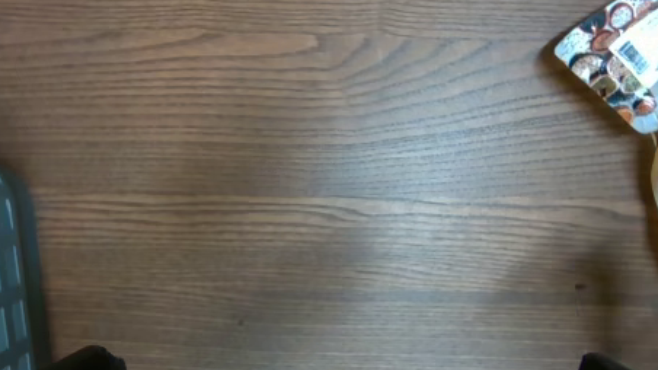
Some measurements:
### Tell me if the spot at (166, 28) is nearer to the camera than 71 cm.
Yep

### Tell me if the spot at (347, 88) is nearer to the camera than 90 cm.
Yep

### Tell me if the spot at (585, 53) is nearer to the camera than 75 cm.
Yep

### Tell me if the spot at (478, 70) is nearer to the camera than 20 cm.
Nope

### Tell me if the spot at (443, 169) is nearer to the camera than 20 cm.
Nope

